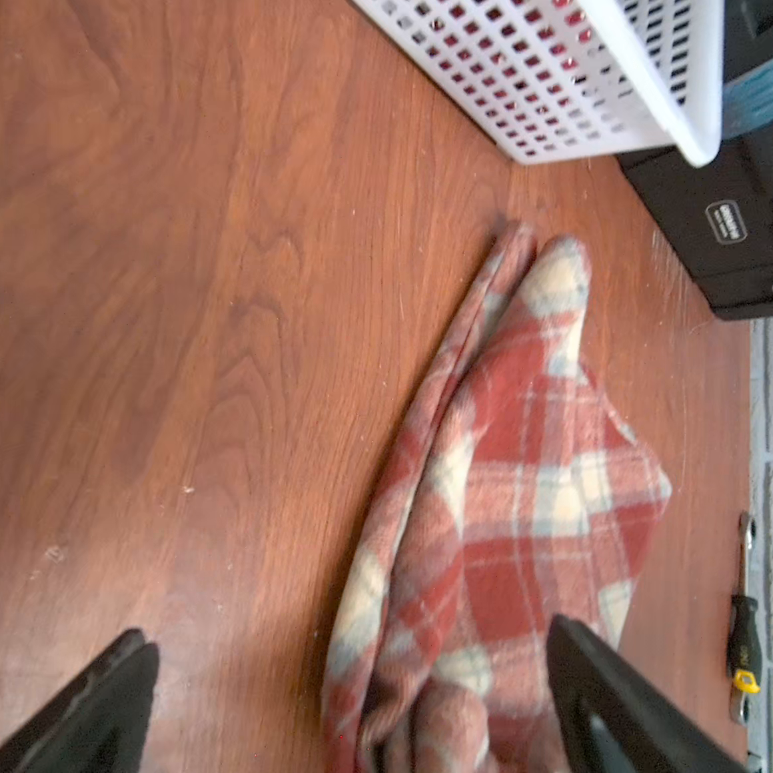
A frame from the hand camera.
**Which way, right or left, should a helper shove the plaid skirt, as seen by the camera, so the gap between it and the gripper shrinks? Answer in JSON.**
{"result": "left"}

**A gripper heading camera-left to come level with the plaid skirt halts here. Which error is this, stopped short or overshot? Answer in JSON.**
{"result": "overshot"}

**Turning the photo upside down by flipping it top to bottom, on which side would the basket @ column 556, row 64 appear, right or left? Answer in JSON.**
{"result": "right"}

